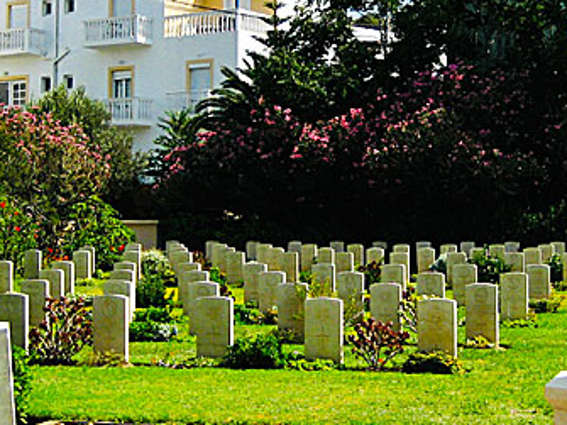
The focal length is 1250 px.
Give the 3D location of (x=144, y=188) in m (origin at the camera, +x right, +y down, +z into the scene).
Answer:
(-4.25, -0.74, 38.57)

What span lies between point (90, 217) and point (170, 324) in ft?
42.1

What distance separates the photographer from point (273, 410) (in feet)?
35.7

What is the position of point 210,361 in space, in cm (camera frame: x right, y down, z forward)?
(-82, 167, 1427)

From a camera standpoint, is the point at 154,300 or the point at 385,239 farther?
the point at 385,239

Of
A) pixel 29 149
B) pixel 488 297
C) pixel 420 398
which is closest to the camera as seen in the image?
pixel 420 398

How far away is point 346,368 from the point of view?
541 inches

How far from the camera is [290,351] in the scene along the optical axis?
47.3 ft

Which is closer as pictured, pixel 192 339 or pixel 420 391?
pixel 420 391

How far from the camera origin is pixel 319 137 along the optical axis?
32.4 m

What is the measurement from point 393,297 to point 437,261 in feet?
28.2

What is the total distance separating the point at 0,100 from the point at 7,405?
40592 mm

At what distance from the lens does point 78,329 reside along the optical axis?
15.1 meters

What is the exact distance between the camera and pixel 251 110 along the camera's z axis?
34.0 meters

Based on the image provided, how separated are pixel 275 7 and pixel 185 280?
22.9 meters

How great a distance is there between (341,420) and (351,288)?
675 cm

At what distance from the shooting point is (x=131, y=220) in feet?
122

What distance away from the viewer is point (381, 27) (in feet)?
115

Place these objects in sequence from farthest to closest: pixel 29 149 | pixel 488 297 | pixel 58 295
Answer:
pixel 29 149 > pixel 58 295 > pixel 488 297

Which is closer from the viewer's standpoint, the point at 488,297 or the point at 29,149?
the point at 488,297

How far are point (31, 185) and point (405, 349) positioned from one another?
670 inches

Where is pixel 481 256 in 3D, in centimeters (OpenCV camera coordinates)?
(383, 85, 2417)

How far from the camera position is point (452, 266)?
21.4m
